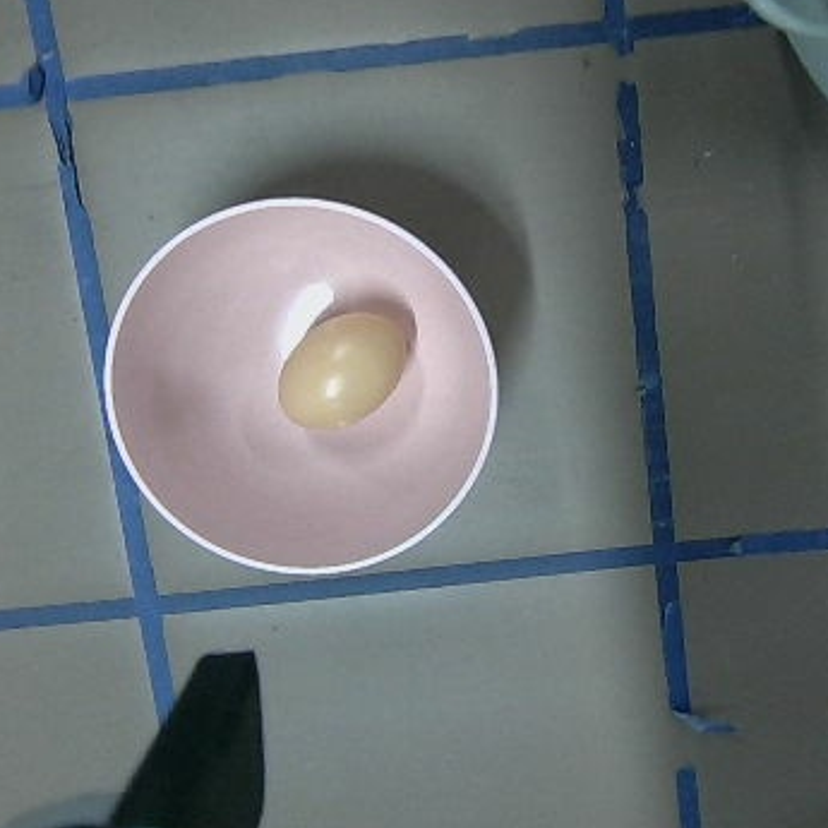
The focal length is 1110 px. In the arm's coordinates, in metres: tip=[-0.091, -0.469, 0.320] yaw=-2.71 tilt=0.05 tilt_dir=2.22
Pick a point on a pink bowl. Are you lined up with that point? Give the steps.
Pink bowl: pixel (277, 495)
Where the gripper would land: (531, 291)
Offset right in the image ≈ -0.110 m
Offset up in the image ≈ -0.081 m
Image right, in the arm's axes = (cos(yaw), sin(yaw)) = (cos(-2.71), sin(-2.71)) = (-0.908, -0.418)
Image up, in the arm's axes = (-sin(yaw), cos(yaw)) = (0.418, -0.908)
Move = offset right * image right + offset up * image up = -0.110 * (-0.908, -0.418) + (-0.081) * (0.418, -0.908) = (0.066, 0.120) m
Target = tip + move = (-0.091, -0.469) + (0.066, 0.120) = (-0.025, -0.349) m
Length of the move = sqrt(0.066^2 + 0.120^2) = 0.137 m
Lined up (within 0.02 m)? 0.137 >= 0.02, so no
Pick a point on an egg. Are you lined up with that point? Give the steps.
Egg: pixel (342, 370)
Where the gripper would land: (531, 291)
Offset right in the image ≈ -0.078 m
Offset up in the image ≈ -0.024 m
Image right, in the arm's axes = (cos(yaw), sin(yaw)) = (cos(-2.71), sin(-2.71)) = (-0.908, -0.418)
Image up, in the arm's axes = (-sin(yaw), cos(yaw)) = (0.418, -0.908)
Move = offset right * image right + offset up * image up = -0.078 * (-0.908, -0.418) + (-0.024) * (0.418, -0.908) = (0.061, 0.054) m
Target = tip + move = (-0.091, -0.469) + (0.061, 0.054) = (-0.030, -0.415) m
Length of the move = sqrt(0.061^2 + 0.054^2) = 0.081 m
Lined up (within 0.02 m)? 0.081 >= 0.02, so no
